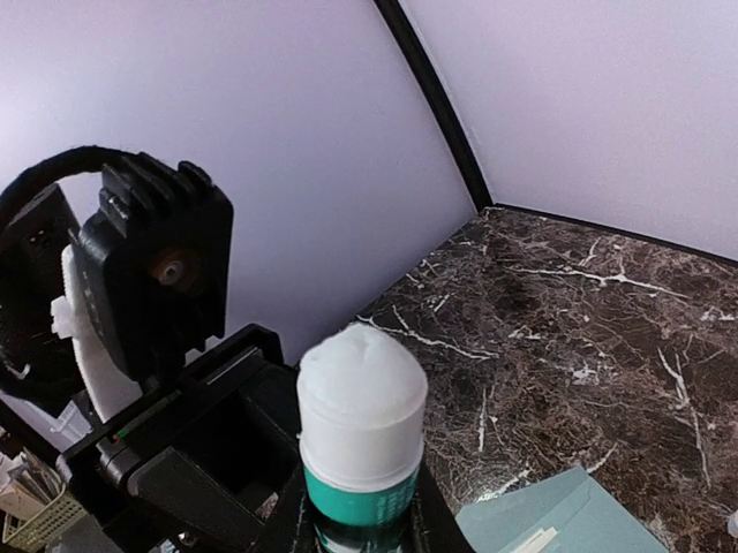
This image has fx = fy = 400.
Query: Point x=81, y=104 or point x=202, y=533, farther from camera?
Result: Point x=81, y=104
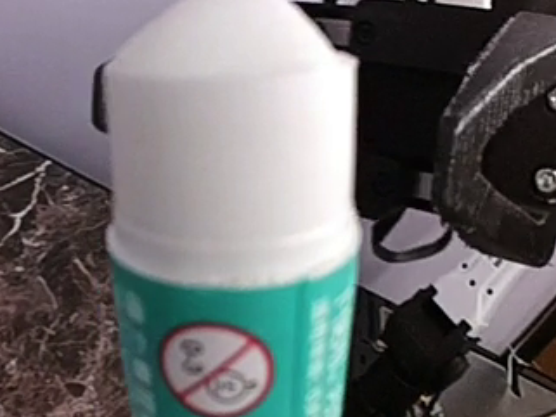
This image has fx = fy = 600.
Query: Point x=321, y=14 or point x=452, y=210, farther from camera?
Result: Point x=321, y=14
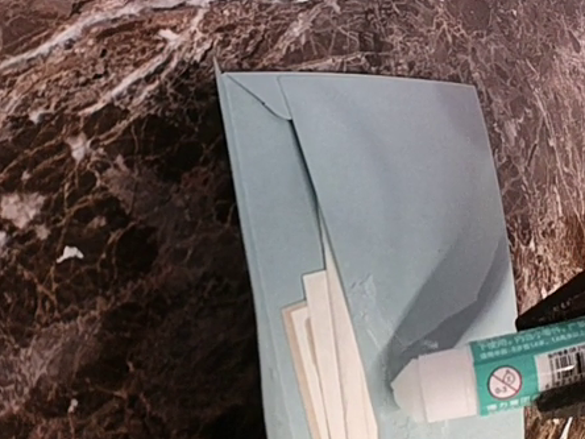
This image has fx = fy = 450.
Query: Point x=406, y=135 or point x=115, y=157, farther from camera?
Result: Point x=406, y=135
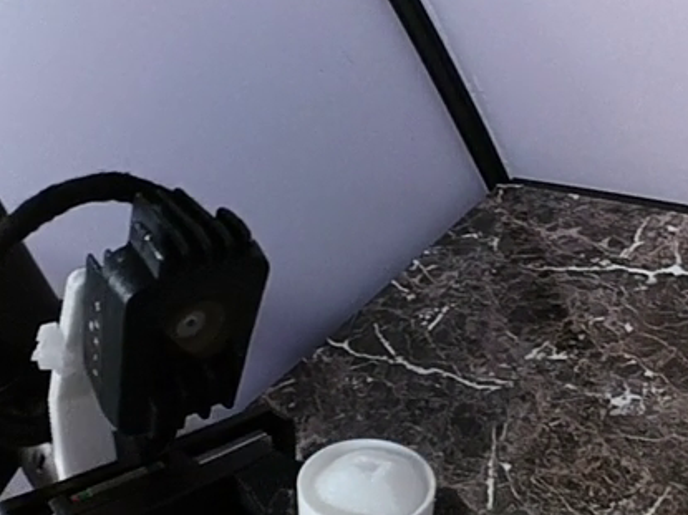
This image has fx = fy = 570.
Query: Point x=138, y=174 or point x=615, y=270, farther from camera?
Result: Point x=138, y=174
